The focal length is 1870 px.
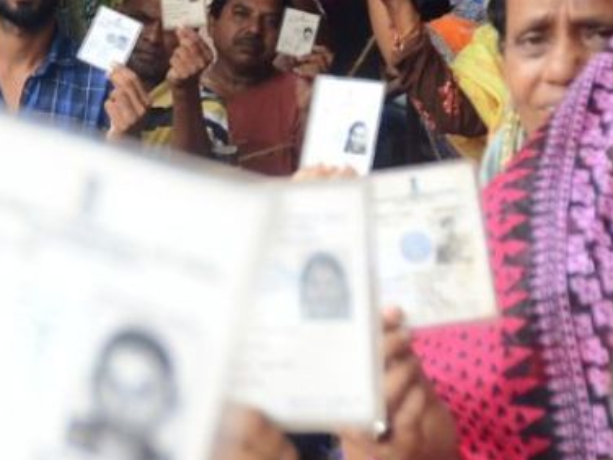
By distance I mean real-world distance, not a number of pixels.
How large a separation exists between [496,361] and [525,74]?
77 cm

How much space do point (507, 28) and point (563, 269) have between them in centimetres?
84

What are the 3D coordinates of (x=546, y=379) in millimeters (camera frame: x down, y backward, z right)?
(172, -2169, 276)

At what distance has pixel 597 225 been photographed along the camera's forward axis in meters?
2.18

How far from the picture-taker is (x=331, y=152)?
6.45 ft

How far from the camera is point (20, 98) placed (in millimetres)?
4615

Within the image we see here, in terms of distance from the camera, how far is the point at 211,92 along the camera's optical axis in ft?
18.5

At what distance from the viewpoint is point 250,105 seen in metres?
5.57

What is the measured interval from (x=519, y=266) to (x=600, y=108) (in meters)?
0.23

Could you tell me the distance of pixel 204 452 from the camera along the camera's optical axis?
31.4 inches

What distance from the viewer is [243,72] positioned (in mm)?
5609

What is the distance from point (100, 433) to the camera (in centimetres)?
81

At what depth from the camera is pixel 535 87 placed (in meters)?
2.84

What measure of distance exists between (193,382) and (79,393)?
5cm

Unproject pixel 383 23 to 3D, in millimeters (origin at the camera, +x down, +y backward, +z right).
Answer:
(-573, -5216, 214)

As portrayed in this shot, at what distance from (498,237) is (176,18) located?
3.02 meters

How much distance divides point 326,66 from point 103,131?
1.62 meters

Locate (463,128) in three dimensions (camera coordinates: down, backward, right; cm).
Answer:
(-25, -468, 39)
